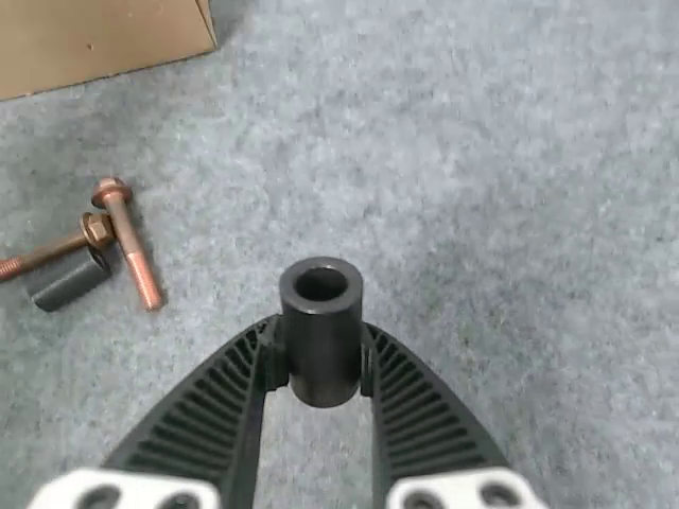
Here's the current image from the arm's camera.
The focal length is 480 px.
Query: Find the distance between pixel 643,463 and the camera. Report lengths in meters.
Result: It's about 0.204 m away.
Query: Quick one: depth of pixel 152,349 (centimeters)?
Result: It's about 23.3 cm away.
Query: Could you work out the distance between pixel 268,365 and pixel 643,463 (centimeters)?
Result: Approximately 18.0 cm.
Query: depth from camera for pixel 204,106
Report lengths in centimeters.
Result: 28.4 cm.
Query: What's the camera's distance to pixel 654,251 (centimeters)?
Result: Roughly 23.9 cm.
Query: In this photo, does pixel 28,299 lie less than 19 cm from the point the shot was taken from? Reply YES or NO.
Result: NO.
